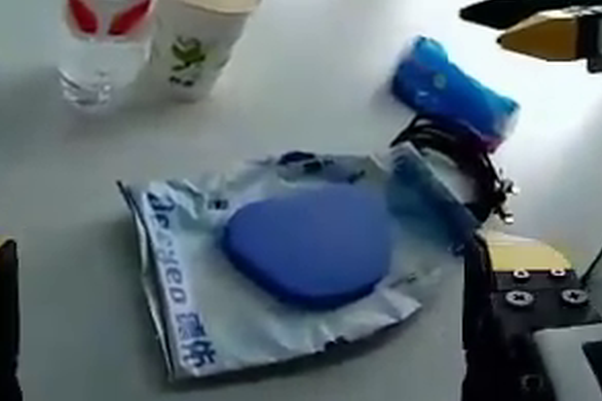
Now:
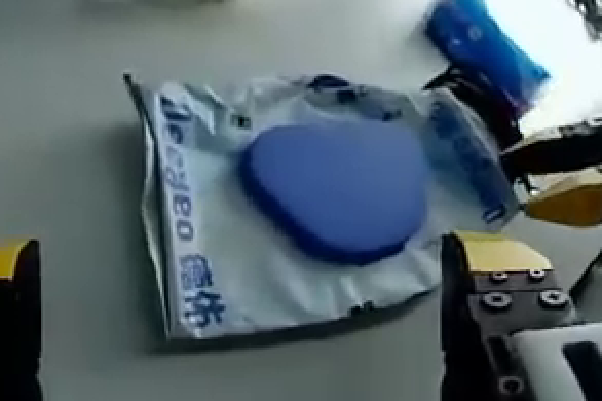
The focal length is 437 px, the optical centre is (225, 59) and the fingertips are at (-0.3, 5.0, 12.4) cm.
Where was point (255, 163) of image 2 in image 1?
[233, 236]
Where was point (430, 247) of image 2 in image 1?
[398, 285]
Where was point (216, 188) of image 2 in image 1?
[201, 259]
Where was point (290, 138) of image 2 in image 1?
[263, 211]
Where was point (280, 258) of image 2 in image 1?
[261, 308]
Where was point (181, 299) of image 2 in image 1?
[180, 347]
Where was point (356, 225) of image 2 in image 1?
[327, 275]
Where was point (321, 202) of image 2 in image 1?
[294, 260]
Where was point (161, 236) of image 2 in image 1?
[159, 300]
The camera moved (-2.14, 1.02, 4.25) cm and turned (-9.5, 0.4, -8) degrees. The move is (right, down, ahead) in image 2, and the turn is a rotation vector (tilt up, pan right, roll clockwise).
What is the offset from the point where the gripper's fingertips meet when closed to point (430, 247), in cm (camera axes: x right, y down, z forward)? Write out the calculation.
In image 1: (398, 285)
Lens distortion: too large to triangulate
Depth by eye ≈ 18.7 cm
Right of the camera ≈ 10.3 cm
Down from the camera ≈ 9.4 cm
From the fingertips = (right, down, depth) - fingertips = (10.3, 9.4, 18.7) - (-0.3, 5.0, 12.4) = (10.6, 4.4, 6.3) cm
Between the fingers? no
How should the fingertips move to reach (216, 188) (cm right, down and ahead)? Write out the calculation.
In image 1: (201, 259)
Lens distortion: too large to triangulate
Depth by eye ≈ 17.4 cm
Right of the camera ≈ -0.3 cm
Down from the camera ≈ 5.3 cm
From the fingertips = (right, down, depth) - fingertips = (-0.3, 5.3, 17.4) - (-0.3, 5.0, 12.4) = (0.0, 0.3, 5.0) cm
Between the fingers? no
